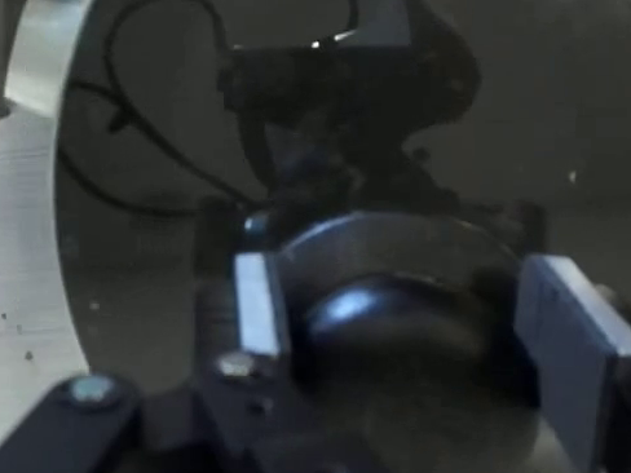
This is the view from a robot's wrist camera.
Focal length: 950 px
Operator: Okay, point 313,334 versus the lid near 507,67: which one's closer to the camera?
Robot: Point 313,334
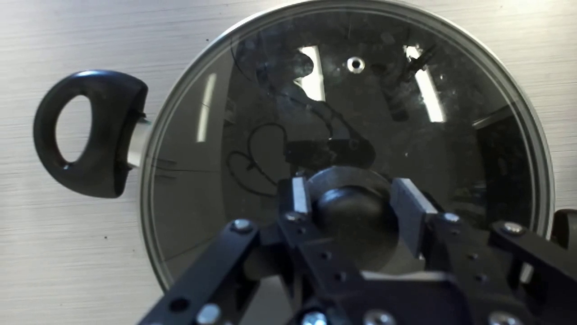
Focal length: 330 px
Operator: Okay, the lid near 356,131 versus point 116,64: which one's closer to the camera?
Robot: The lid near 356,131
